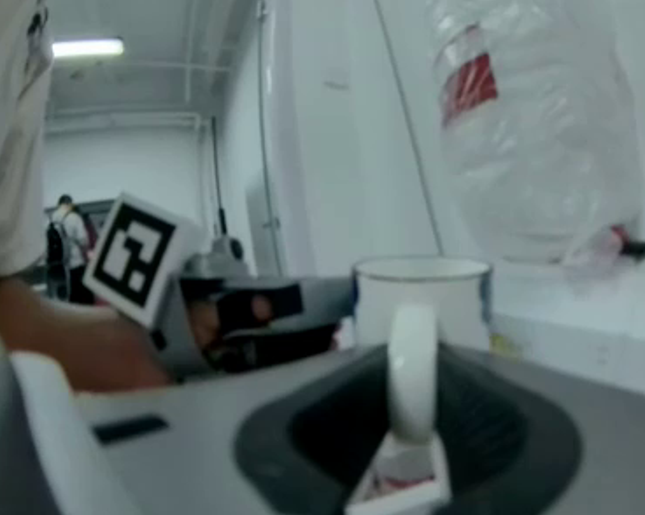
1. Tell me the distance from the viewpoint to the spot at pixel (x=530, y=86). Measure in m.
From where the picture was taken, the spot at pixel (x=530, y=86) is about 0.160 metres away.
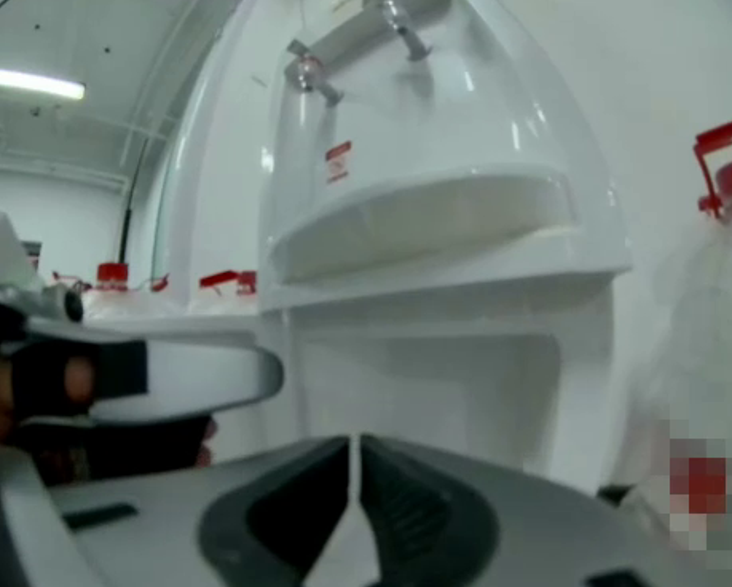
2. Tell me the distance from the viewpoint to the spot at pixel (x=308, y=425). Measure in m.
From where the picture was taken, the spot at pixel (x=308, y=425) is about 0.235 metres away.
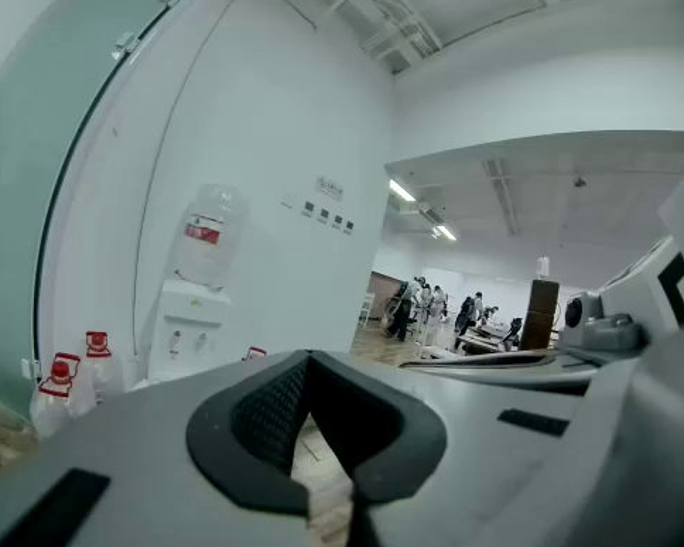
3. Tell me the distance from the viewpoint to the spot at pixel (x=419, y=272). Measure in m.
From where the picture was taken, the spot at pixel (x=419, y=272) is about 5.481 metres away.
